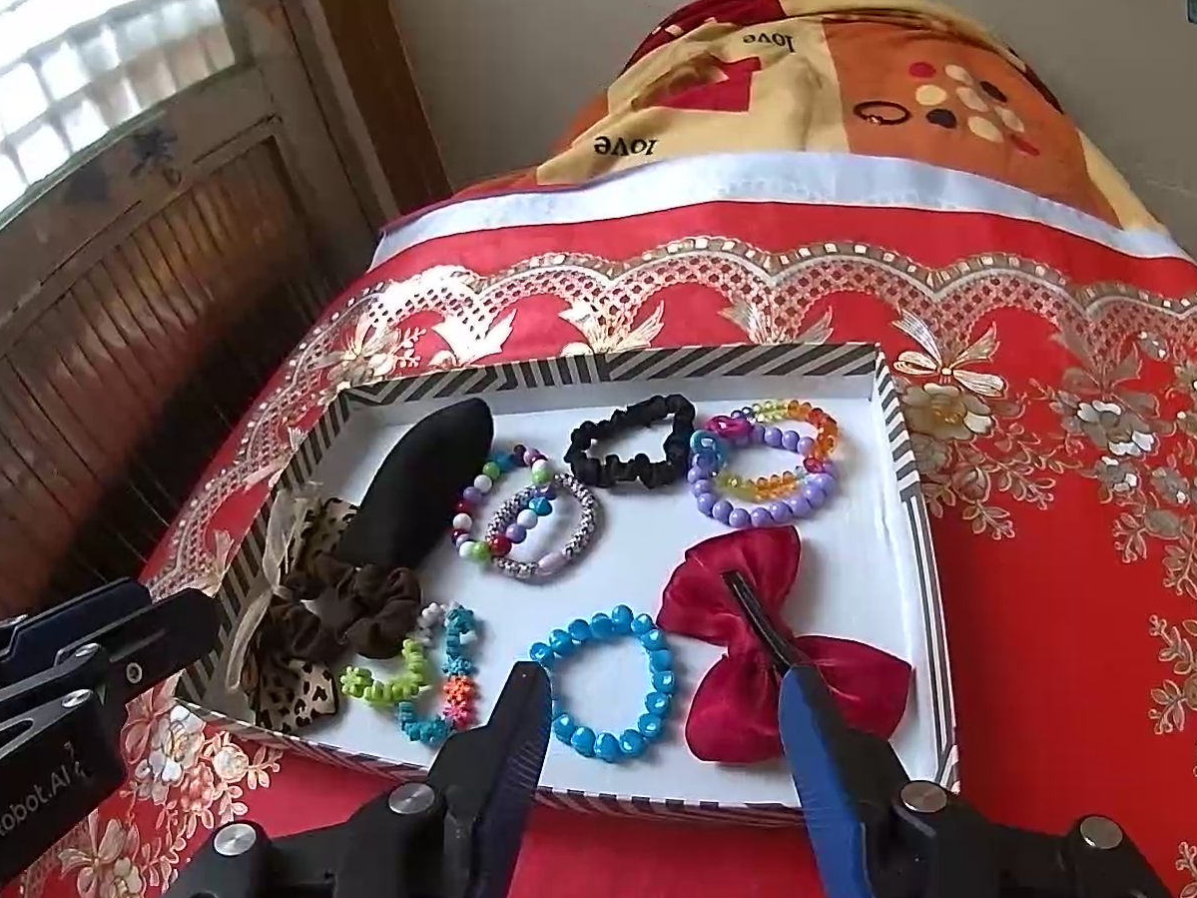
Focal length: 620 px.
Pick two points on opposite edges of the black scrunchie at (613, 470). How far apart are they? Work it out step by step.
Real span ≈ 6.1 cm
Edges: (570, 443), (688, 440)
Span in pixels = √((688 - 570)² + (443 - 440)²) = 118 px
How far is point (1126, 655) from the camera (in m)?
0.20
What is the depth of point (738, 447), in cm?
30.3
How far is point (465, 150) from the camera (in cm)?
72.4
